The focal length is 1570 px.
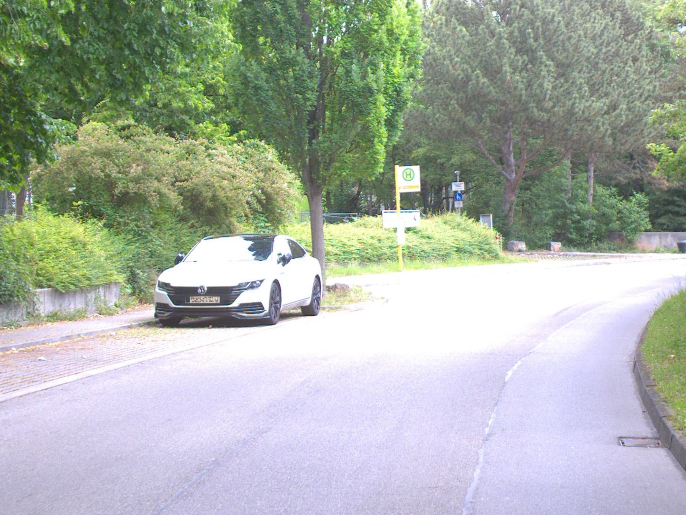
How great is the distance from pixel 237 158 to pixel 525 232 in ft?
141

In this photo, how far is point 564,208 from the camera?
77691 mm

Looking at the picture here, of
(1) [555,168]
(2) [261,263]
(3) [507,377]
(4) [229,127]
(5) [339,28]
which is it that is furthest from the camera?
(1) [555,168]

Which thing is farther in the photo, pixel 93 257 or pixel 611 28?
pixel 611 28

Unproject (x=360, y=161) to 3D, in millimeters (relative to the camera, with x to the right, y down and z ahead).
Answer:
(338, -1855, 30710)

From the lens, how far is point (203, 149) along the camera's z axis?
114 feet

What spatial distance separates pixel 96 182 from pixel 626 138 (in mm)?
43969

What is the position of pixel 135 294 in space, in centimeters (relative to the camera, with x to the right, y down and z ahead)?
(-361, 64, 2743)

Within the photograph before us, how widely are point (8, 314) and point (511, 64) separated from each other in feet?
163

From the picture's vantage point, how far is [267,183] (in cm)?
3745

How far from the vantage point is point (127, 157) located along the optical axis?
31.1 m

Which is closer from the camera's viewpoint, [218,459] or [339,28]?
[218,459]

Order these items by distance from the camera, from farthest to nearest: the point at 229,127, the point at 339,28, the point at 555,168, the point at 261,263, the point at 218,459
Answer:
1. the point at 555,168
2. the point at 229,127
3. the point at 339,28
4. the point at 261,263
5. the point at 218,459

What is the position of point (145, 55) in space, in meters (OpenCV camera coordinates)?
(-2.55, -2.58, 20.25)

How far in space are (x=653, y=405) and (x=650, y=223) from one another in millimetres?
64685

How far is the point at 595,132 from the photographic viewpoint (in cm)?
7028

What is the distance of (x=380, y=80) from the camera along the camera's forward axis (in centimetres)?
2958

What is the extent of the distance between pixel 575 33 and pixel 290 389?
5750 cm

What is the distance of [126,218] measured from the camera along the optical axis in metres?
30.8

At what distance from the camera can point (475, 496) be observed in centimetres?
908

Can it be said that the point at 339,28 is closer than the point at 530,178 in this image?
Yes

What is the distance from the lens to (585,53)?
70.2 meters

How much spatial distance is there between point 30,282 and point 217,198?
35.2 ft
